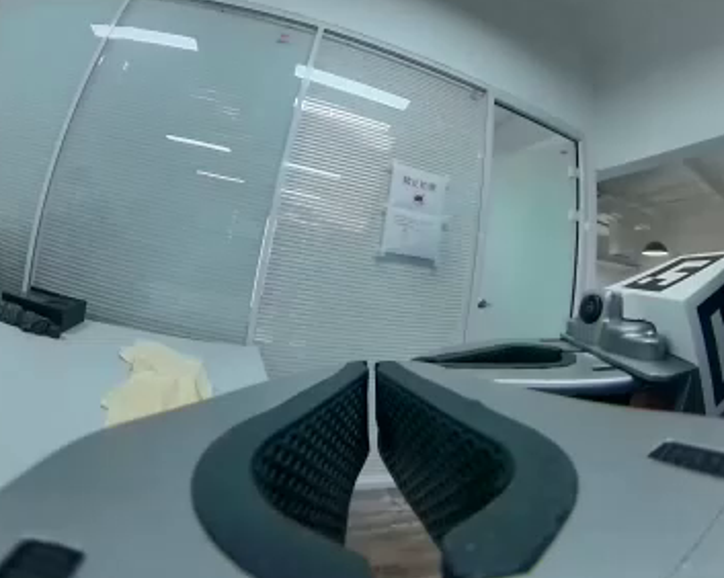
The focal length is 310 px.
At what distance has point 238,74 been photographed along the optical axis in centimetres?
118.6

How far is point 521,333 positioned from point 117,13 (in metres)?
2.962

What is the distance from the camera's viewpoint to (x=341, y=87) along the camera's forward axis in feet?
4.385

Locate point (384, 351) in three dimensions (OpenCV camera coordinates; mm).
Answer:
(109, 308, 1539)

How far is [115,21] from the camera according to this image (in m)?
0.945

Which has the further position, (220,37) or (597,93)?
(597,93)

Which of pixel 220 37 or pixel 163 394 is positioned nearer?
pixel 163 394

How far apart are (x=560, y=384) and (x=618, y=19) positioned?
10.875 ft

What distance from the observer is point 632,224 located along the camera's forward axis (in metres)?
2.763

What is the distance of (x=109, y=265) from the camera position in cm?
114.5

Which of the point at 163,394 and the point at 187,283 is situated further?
the point at 187,283

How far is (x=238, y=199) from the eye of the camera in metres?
1.269

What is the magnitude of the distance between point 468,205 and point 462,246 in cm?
23.2

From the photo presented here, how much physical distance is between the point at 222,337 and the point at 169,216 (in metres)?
0.576

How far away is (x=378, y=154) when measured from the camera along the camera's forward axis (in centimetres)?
142.9

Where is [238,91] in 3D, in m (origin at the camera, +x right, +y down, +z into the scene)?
(-0.595, -0.908, 1.200)

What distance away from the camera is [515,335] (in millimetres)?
1828

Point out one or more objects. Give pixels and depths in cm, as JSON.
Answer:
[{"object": "pants", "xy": [152, 382], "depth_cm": 67.2}]
